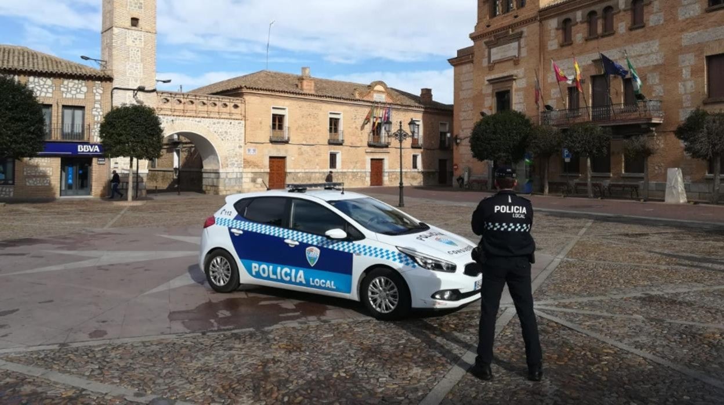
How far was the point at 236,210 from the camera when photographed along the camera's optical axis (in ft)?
23.7

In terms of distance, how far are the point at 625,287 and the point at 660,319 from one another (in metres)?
1.70

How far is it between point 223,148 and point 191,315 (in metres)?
28.7

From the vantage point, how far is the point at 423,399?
380cm

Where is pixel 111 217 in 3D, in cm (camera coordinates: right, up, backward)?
(-845, -52, -1819)

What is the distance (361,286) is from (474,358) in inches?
66.7

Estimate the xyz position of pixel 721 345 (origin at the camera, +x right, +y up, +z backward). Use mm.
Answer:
(3299, -1311, -4949)

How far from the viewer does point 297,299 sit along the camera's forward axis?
6.86 meters

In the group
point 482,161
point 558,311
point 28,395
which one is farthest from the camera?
point 482,161

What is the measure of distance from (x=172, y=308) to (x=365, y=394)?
342 centimetres

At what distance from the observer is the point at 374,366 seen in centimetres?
445

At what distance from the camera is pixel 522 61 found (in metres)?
33.0

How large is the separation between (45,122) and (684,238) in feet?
86.1

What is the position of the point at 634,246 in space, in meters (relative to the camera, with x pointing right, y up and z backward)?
(5.78, -0.94, -11.46)

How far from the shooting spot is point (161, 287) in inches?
298

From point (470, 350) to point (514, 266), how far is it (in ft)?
3.67

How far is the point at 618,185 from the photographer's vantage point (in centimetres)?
2752

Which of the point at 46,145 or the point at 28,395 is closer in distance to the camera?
the point at 28,395

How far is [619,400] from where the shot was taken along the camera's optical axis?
12.4ft

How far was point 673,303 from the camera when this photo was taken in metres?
6.52

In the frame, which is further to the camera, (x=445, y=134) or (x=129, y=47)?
(x=445, y=134)

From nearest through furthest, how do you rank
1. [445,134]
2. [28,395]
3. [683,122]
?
[28,395] → [683,122] → [445,134]

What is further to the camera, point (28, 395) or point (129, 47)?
point (129, 47)
